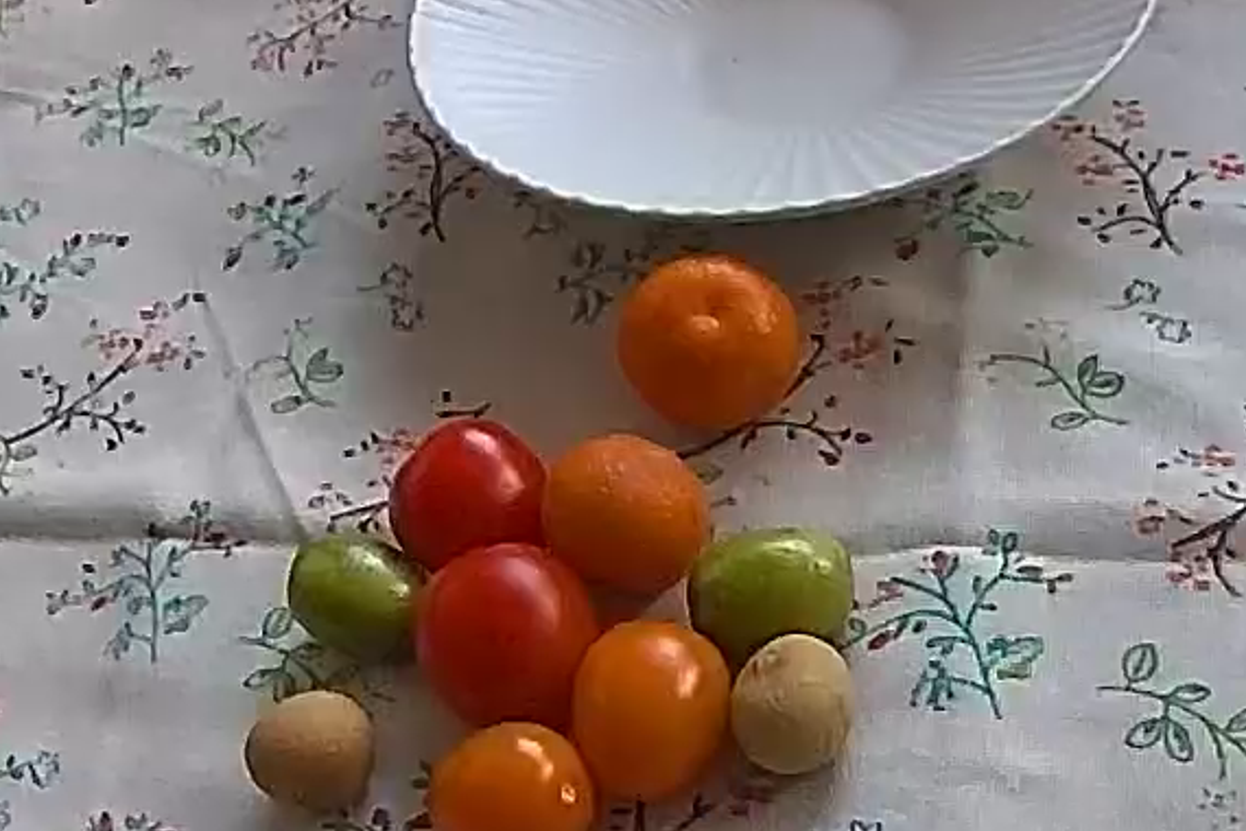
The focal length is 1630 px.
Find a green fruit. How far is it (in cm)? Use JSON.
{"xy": [770, 582], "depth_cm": 33.6}
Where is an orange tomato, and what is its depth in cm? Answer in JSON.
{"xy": [650, 692], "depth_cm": 32.1}
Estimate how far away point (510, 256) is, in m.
0.432
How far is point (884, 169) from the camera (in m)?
0.390
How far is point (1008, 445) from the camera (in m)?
0.371
